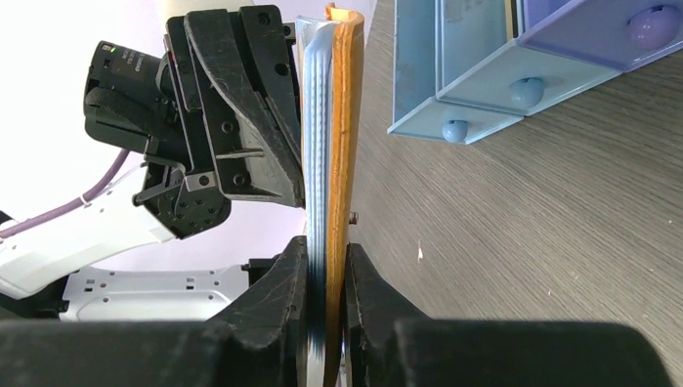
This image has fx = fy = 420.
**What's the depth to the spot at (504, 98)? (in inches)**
Looks like 10.9 inches.

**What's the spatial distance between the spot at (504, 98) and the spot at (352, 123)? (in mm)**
Estimated: 218 millimetres.

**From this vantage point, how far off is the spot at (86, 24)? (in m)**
Around 0.601 metres.

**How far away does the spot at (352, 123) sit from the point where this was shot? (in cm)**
Roughly 9.3 centimetres from the viewpoint.

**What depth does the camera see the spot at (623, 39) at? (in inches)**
Roughly 8.1 inches.

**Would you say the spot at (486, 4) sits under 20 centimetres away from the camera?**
No.

